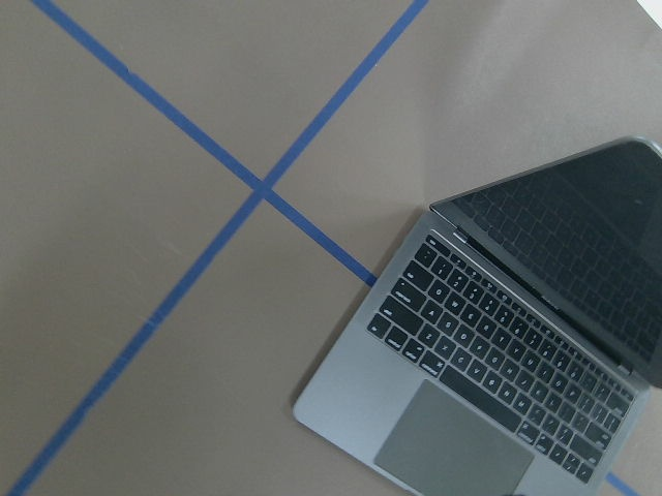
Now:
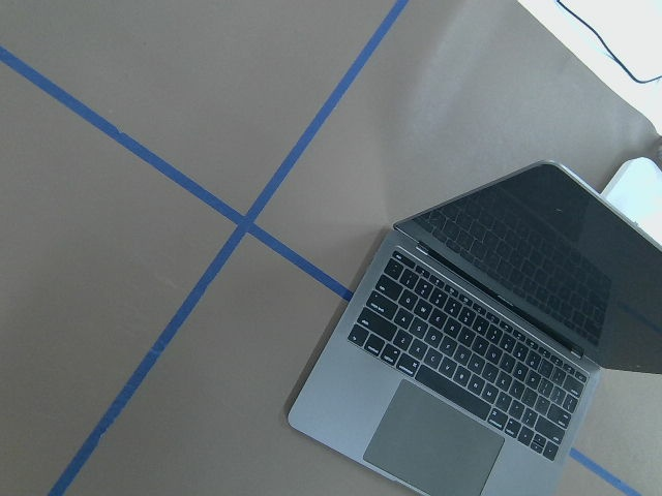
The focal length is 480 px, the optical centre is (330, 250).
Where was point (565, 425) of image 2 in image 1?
[604, 446]
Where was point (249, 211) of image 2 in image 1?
[268, 175]
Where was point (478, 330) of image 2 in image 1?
[515, 332]
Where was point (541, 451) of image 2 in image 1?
[574, 472]
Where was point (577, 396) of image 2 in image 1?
[621, 415]
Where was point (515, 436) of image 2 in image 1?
[547, 453]
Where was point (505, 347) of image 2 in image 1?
[544, 354]
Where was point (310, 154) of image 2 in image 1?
[343, 117]
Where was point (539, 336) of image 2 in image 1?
[584, 345]
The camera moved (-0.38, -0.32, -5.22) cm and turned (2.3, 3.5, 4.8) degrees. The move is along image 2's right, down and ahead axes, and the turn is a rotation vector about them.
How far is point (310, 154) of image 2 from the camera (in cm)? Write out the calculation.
Same point in image 1: (343, 117)
Lens distortion: small
Without the rotation = (343, 117) rotated by (-2.3, -3.5, -4.8) degrees = (303, 138)
Shift in y = 138 − 154 = -16 px
Pixels from centre = 138 − 250 = -112 px
Depth = (focal length × move down − pixels from centre × move ahead) ÷ shift = (480 × (-0.32) − (-112) × (-5.22)) ÷ (-16) = (-153.6 − 584.64) ÷ (-16) = -738.24 ÷ (-16) = 46.1 cm
